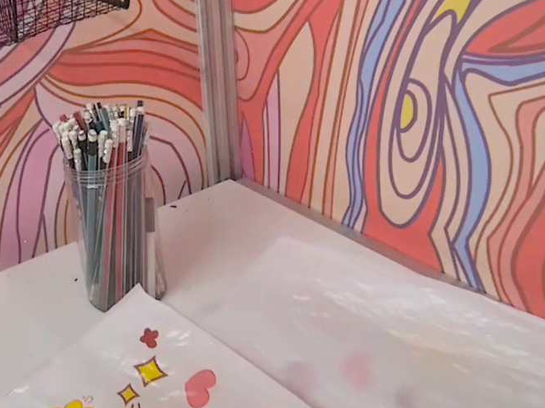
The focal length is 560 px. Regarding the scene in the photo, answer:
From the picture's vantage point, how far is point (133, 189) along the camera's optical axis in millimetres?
504

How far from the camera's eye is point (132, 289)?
0.542 metres

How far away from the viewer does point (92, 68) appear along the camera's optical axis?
674 mm

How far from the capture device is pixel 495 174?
580 millimetres

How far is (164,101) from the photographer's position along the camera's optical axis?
75.6 cm

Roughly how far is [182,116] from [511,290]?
1.359 feet

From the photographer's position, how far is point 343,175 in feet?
2.323

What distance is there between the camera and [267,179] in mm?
809

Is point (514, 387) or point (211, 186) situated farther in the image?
point (211, 186)

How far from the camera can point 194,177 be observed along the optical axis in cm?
82.6

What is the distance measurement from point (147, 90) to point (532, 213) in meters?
0.429

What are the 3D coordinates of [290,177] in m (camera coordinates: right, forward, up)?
(0.014, 0.777, 0.033)

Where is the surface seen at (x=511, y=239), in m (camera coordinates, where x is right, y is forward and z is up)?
(0.192, 0.589, -0.028)

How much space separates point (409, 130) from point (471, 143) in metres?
0.060

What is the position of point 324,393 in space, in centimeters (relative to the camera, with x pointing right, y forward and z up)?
(3.2, 46.1, -13.3)

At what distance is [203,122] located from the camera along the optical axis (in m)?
0.808

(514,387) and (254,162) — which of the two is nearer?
(514,387)

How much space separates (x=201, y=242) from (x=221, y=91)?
0.232m

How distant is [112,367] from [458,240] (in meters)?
0.355

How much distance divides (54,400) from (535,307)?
1.395ft

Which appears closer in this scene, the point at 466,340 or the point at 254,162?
the point at 466,340
